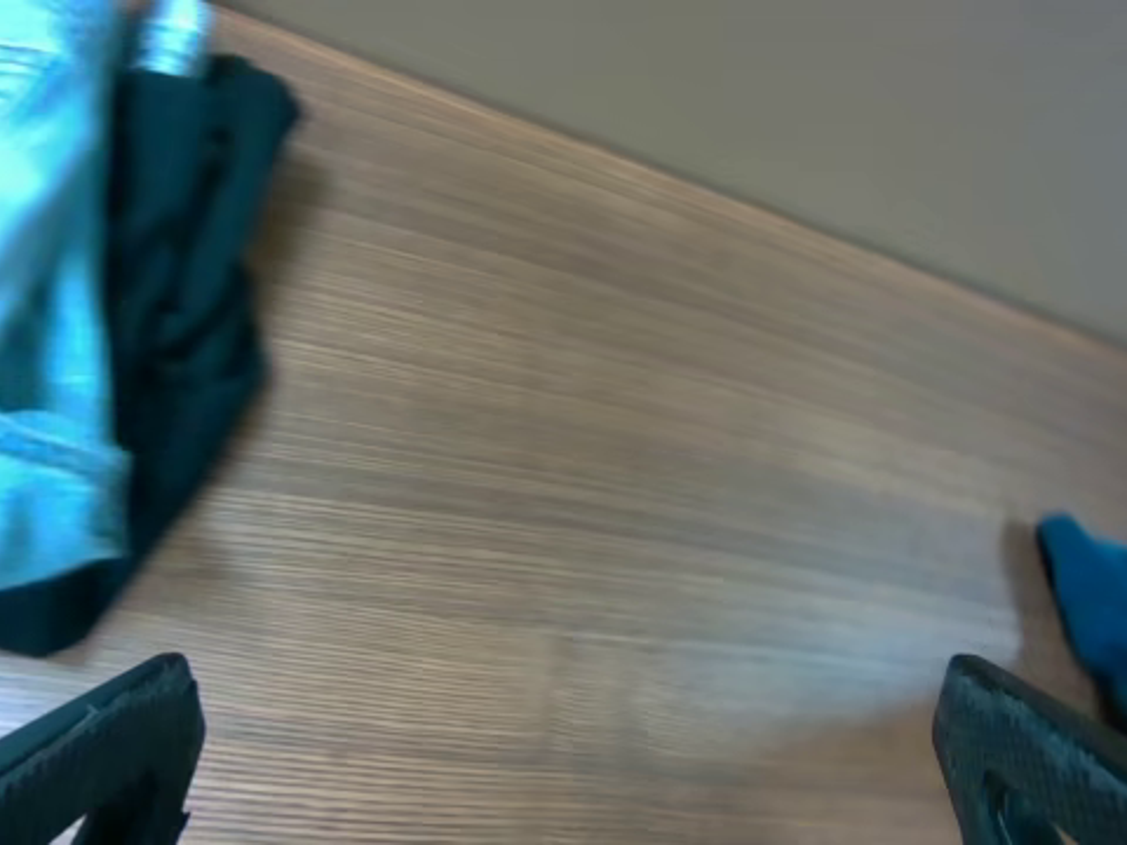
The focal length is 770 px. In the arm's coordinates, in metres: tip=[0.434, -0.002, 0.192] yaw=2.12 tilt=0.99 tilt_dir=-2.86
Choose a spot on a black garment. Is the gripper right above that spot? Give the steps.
Black garment: pixel (200, 127)
Where the gripper would land: (349, 771)
Gap right in the picture: about -0.094 m
Gap up in the picture: about 0.220 m
Picture right, in the arm's axes = (cos(yaw), sin(yaw)) = (cos(2.12), sin(2.12)) = (-0.522, 0.853)
Picture up, in the arm's axes = (-sin(yaw), cos(yaw)) = (-0.853, -0.522)
Move = gap right * picture right + gap up * picture up = -0.094 * (-0.522, 0.853) + 0.220 * (-0.853, -0.522) = (-0.139, -0.195) m
Target = tip + move = (0.434, -0.002) + (-0.139, -0.195) = (0.295, -0.197) m
Distance to move = sqrt((-0.139)^2 + (-0.195)^2) = 0.239 m
Lined up (within 0.02 m)? 0.239 >= 0.02, so no
